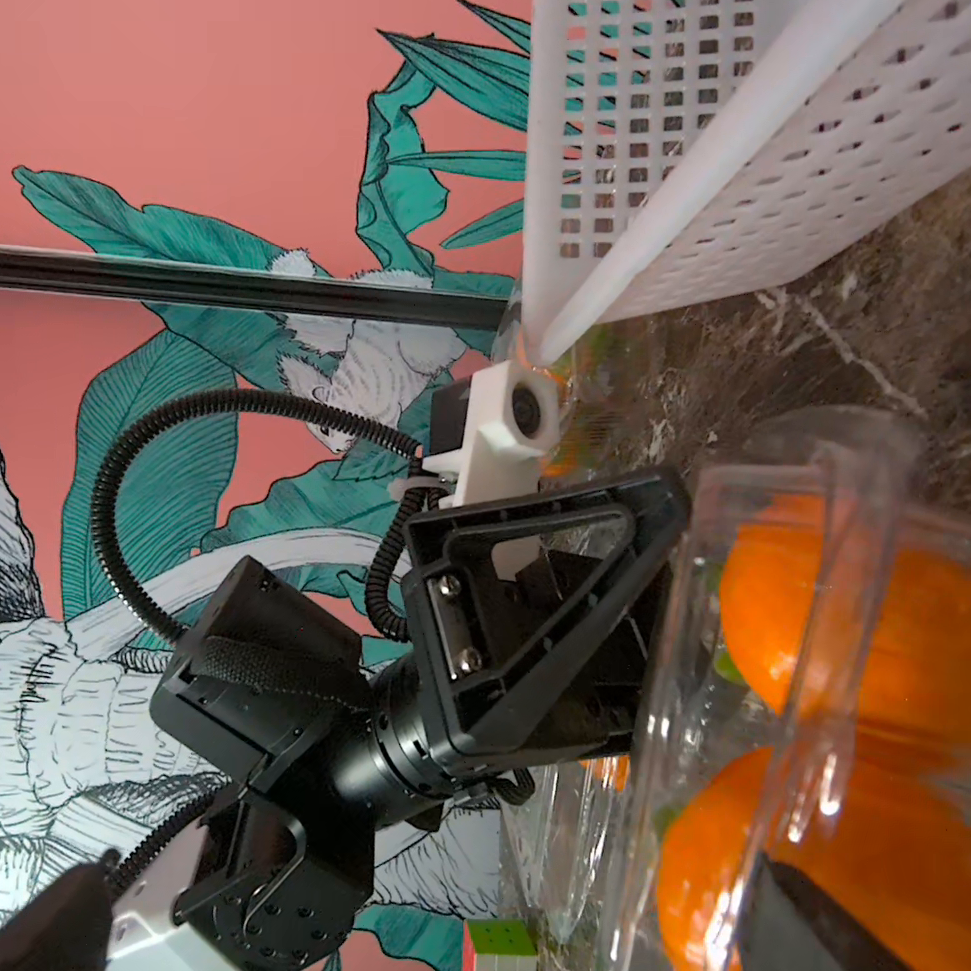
> Is the white perforated basket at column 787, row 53 beyond where the jaws end up after a 0.1 meters advance along their pointing direction? Answer yes or no.
no
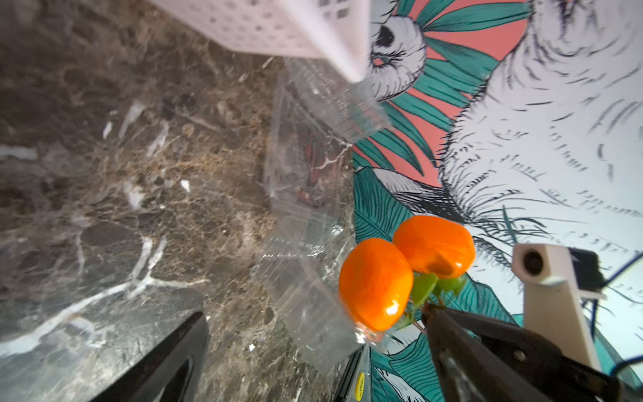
> Is the white basket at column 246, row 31 beyond where the jaws end up after a 0.05 meters advance along their pointing direction? Answer yes or no.
yes
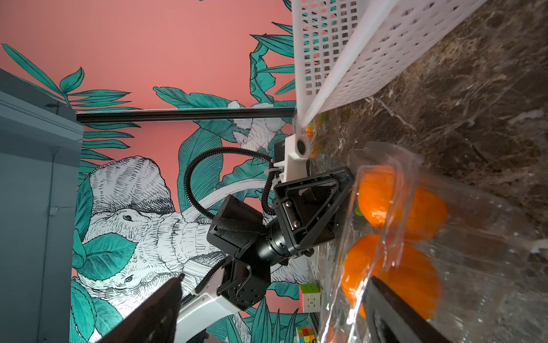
> Is the white perforated basket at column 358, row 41 beyond where the jaws end up after a 0.2 meters advance along their pointing direction? Answer yes or no.
no
